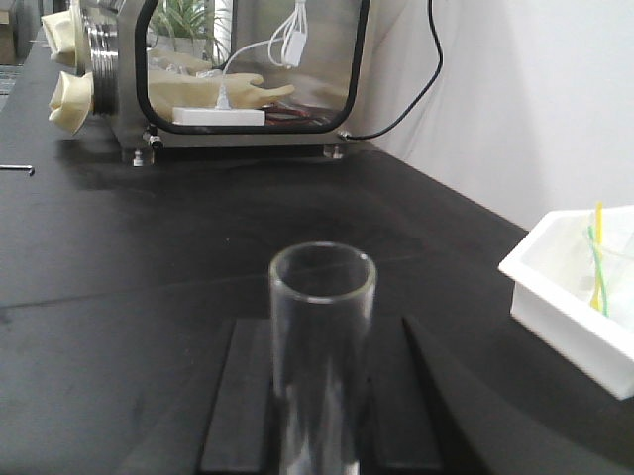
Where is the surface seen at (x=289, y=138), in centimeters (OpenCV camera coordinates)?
(-5.3, -16.0, 93.3)

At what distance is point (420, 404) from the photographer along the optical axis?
8.6 cm

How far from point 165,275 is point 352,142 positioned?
0.587 metres

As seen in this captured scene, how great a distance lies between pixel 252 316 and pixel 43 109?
0.857 m

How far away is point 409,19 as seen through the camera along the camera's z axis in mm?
992

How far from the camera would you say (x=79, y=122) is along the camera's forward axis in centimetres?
80.4

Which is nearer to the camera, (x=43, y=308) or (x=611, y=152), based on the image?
(x=43, y=308)

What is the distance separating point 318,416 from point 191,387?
2.5 cm

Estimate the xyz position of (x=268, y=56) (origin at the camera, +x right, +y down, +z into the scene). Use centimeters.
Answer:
(-8.9, -30.5, 90.8)

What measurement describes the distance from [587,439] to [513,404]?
0.194 ft

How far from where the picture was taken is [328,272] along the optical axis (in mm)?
105

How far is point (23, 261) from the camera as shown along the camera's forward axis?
1.725ft

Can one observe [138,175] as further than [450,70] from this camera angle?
No

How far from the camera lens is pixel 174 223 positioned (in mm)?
672

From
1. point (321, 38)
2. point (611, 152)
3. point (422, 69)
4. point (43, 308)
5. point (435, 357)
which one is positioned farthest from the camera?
point (422, 69)

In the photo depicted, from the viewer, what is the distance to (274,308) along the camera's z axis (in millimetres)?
99

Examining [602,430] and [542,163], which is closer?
[602,430]

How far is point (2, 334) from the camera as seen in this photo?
16.51 inches

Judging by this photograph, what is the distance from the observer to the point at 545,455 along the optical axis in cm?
6.6

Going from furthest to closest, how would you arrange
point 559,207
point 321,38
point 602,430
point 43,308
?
point 321,38, point 559,207, point 43,308, point 602,430

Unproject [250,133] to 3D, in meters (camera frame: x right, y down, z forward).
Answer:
(-0.120, -0.159, 0.877)

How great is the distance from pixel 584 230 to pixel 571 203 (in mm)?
205

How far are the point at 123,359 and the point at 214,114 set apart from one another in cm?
54.0
